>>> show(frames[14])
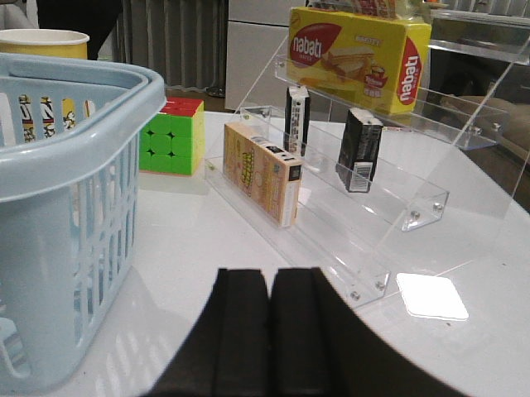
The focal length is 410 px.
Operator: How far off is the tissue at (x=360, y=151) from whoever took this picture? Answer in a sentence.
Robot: The distance between the lens and the tissue at (x=360, y=151) is 39.7 cm.
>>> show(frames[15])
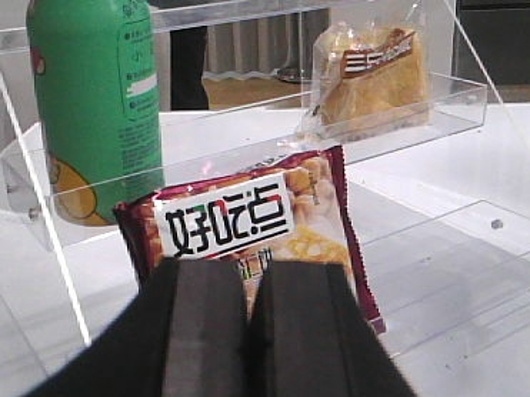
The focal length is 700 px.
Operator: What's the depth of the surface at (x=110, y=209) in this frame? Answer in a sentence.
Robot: The camera is separated from the surface at (x=110, y=209) by 38.3 cm.
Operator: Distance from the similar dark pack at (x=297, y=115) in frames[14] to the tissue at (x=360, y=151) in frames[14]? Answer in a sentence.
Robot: The real-world distance between the tissue at (x=360, y=151) in frames[14] and the similar dark pack at (x=297, y=115) in frames[14] is approximately 10.8 cm.
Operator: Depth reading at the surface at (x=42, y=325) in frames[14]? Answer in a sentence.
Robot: As far as I can tell, the surface at (x=42, y=325) in frames[14] is 24.4 cm from the camera.
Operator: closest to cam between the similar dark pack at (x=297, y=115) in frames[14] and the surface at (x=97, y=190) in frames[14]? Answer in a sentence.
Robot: Weighing the similar dark pack at (x=297, y=115) in frames[14] against the surface at (x=97, y=190) in frames[14] for camera distance, the nearer is the surface at (x=97, y=190) in frames[14].
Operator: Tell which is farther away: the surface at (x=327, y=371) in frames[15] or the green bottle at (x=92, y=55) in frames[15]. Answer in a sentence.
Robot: Between the surface at (x=327, y=371) in frames[15] and the green bottle at (x=92, y=55) in frames[15], the greater distance from the camera belongs to the green bottle at (x=92, y=55) in frames[15].
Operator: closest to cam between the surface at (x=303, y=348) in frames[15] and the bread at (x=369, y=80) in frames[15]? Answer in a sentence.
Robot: Between the surface at (x=303, y=348) in frames[15] and the bread at (x=369, y=80) in frames[15], the one that comes first in depth is the surface at (x=303, y=348) in frames[15].
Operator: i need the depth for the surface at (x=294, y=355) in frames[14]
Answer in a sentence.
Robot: The distance from the camera to the surface at (x=294, y=355) in frames[14] comes out to 7.8 cm.
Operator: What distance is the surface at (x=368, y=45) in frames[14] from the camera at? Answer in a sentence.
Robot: As far as I can tell, the surface at (x=368, y=45) in frames[14] is 43.2 cm from the camera.
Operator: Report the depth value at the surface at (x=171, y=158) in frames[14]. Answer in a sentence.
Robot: The distance from the camera to the surface at (x=171, y=158) in frames[14] comes out to 58.5 cm.
